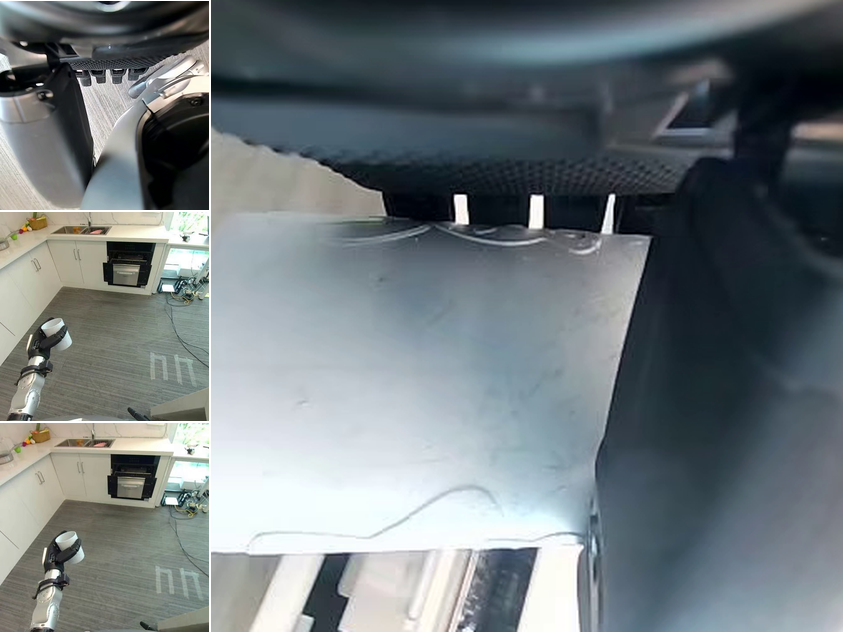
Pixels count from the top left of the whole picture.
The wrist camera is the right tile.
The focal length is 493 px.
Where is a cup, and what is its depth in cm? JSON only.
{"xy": [404, 403], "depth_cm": 7.8}
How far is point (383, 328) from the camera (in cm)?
8.0
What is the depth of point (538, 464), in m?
0.078
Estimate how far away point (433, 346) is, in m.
0.079
